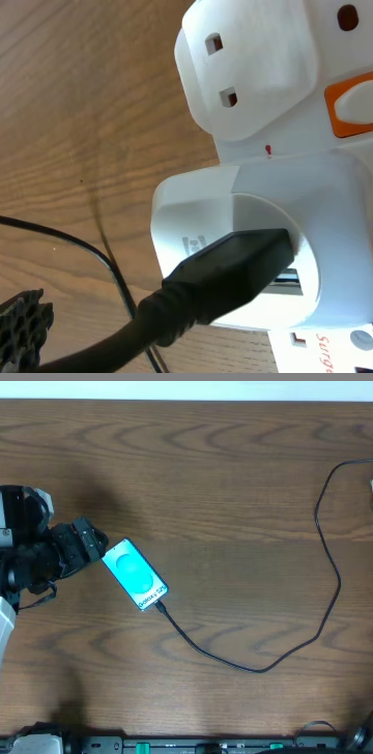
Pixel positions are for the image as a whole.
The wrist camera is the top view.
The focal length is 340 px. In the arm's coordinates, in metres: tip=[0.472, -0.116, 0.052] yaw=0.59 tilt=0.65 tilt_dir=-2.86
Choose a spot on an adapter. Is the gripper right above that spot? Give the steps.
Adapter: pixel (285, 207)
Going straight down, the gripper lands at: (285, 237)
Offset right in the image ≈ 0.022 m
Offset up in the image ≈ 0.033 m
Image right, in the arm's axes = (cos(yaw), sin(yaw)) = (cos(0.59), sin(0.59)) = (0.831, 0.556)
Image up, in the arm's axes = (-sin(yaw), cos(yaw)) = (-0.556, 0.831)
Move = offset right · image right + offset up · image up = 0.022 · (0.831, 0.556) + 0.033 · (-0.556, 0.831) = (0.000, 0.040) m
Goal = tip + move = (0.472, -0.116) + (0.000, 0.040) = (0.472, -0.076) m
Length of the move = √(0.000² + 0.040²) = 0.040 m
Lined up (within 0.02 m)? 0.040 ≥ 0.02, so no
